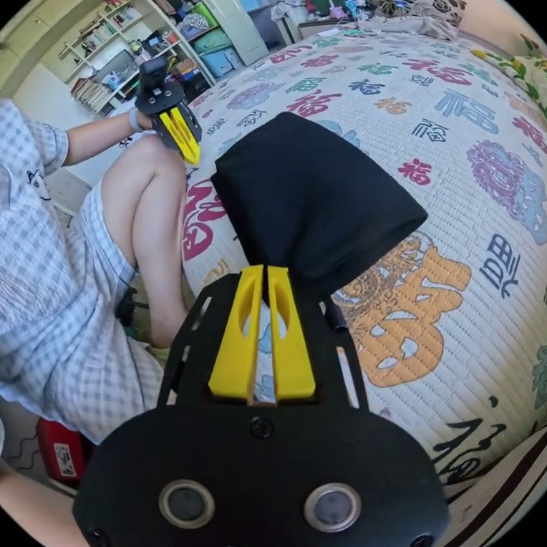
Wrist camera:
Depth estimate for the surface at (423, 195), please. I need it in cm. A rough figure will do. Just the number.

19

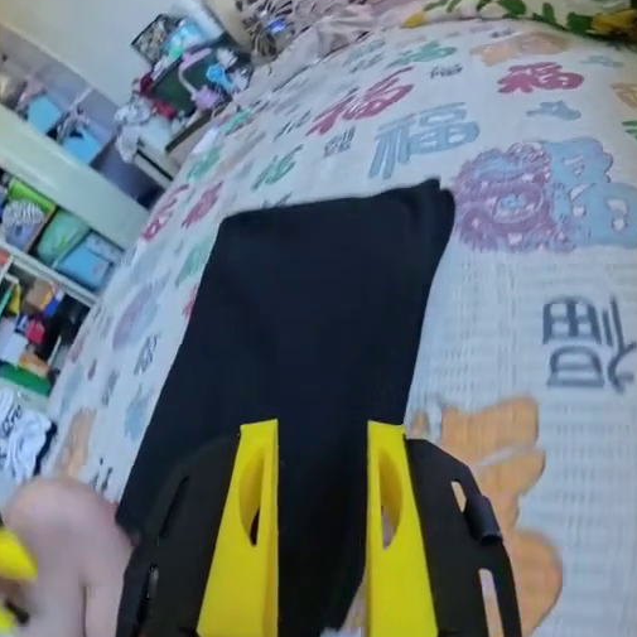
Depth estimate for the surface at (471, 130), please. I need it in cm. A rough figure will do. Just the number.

36

